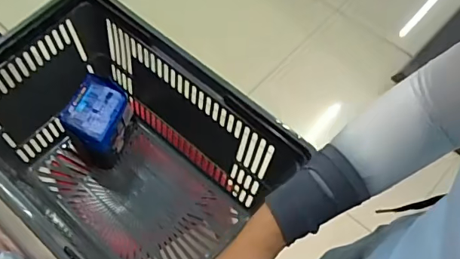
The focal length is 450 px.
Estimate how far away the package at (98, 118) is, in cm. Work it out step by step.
Edges: (118, 86), (81, 143)
Real size ≈ 11.8 cm
Size in pixels = √((118 - 81)² + (143 - 86)²) = 68 px
Distance from the camera = focal length × real size / size in pixels = 450 × 11.8 / 68 = 78.1 cm
